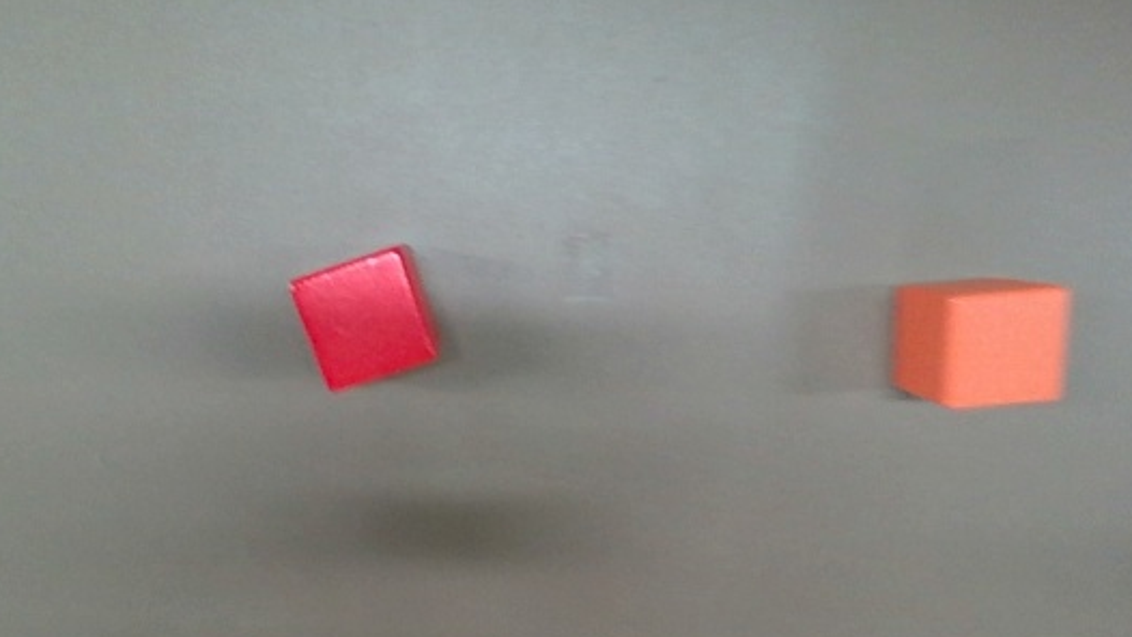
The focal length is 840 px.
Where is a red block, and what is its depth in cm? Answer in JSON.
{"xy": [362, 308], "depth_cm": 34.8}
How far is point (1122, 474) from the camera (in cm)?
42.2
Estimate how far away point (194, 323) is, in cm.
39.5
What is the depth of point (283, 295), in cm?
39.3
